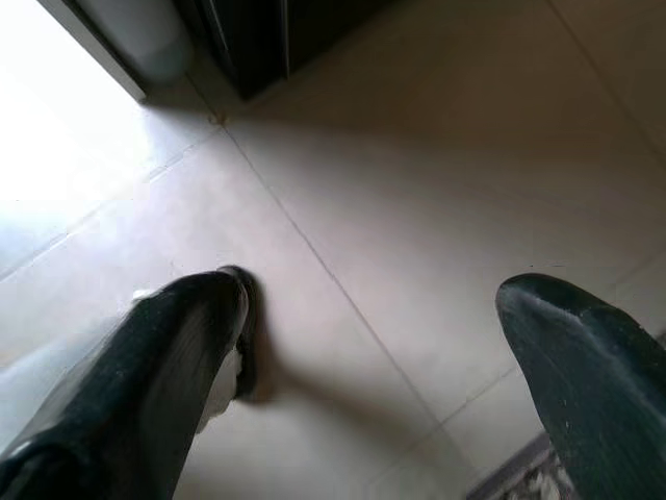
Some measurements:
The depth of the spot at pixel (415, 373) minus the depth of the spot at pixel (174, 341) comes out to 60.2 centimeters.
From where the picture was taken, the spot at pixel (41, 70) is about 64.0 centimeters away.
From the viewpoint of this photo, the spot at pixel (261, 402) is 64.8 centimeters away.
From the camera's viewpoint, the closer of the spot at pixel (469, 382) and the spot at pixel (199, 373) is the spot at pixel (199, 373).
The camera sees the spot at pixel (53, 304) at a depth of 64.4 centimeters.
